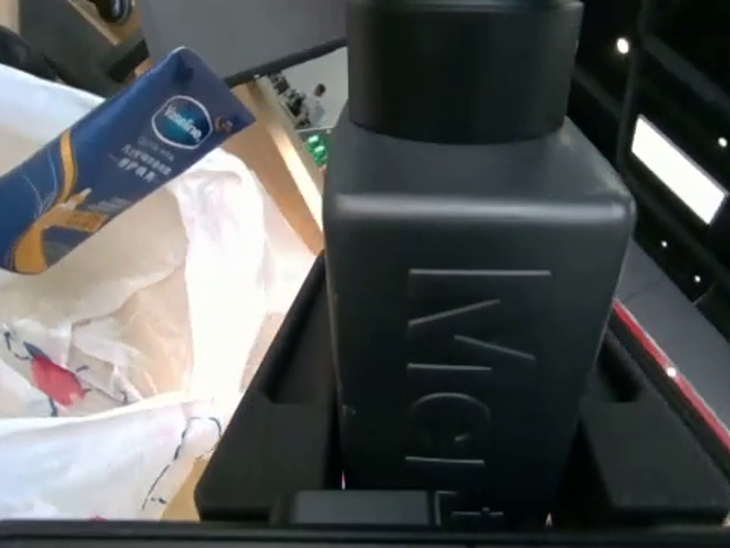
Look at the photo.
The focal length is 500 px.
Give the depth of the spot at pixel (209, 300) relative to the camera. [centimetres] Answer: roughly 34.7 centimetres
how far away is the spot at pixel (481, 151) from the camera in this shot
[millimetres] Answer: roughly 60 millimetres
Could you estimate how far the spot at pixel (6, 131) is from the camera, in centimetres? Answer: roughly 31.2 centimetres
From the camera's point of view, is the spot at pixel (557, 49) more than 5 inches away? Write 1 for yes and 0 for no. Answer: 0
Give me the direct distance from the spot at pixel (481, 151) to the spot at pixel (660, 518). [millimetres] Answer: roughly 51 millimetres
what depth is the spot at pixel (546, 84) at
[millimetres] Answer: roughly 60 millimetres
